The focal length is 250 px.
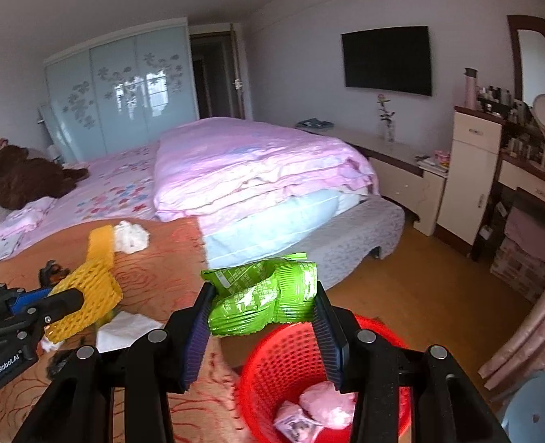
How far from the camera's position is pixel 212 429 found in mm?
151

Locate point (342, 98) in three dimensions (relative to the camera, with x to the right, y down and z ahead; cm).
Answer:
(69.0, -119.7, 217.8)

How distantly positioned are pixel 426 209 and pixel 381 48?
1.283m

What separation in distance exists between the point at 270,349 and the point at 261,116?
13.446 ft

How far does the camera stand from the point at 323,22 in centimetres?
191.3

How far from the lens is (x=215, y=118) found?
7.241 feet

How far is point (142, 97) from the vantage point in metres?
2.904

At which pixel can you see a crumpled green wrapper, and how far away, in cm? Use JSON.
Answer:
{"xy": [263, 297], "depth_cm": 9.4}

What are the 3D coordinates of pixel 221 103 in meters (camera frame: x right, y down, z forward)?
(-0.822, -1.954, 3.773)

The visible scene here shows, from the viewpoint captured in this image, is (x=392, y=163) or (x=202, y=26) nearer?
(x=392, y=163)

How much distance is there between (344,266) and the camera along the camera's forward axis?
101.3 centimetres

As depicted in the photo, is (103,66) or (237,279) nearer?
(237,279)

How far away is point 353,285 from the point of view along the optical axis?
1066 mm

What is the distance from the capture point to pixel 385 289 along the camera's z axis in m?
1.024

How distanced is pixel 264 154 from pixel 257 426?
836mm

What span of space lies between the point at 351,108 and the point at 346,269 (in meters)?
1.732

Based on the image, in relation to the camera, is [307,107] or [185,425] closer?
[185,425]

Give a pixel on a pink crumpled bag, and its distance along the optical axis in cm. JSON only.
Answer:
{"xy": [326, 406], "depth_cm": 29.2}

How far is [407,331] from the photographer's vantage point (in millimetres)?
813

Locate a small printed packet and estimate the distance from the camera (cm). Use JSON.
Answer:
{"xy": [299, 431], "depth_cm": 27.8}
